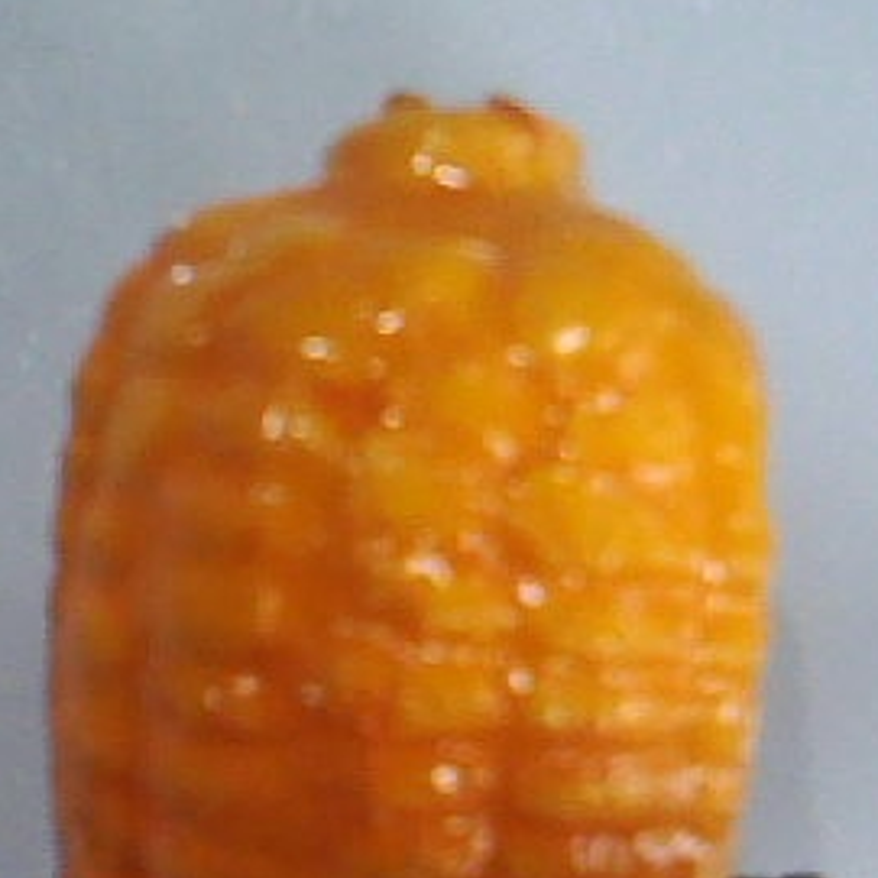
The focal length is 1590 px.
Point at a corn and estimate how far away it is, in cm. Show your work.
Position in the image: (413, 529)
Edge pixels: (56, 743), (750, 743)
Size in pixels = 750 - 56 = 694 px
True size ~ 3.8 cm
Distance from the camera = focal length * true size / size in pixels = 1590 * 3.8 / 694 = 8.7 cm
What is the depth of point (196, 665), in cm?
8.1
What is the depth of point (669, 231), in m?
0.124
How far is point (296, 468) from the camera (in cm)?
8.0
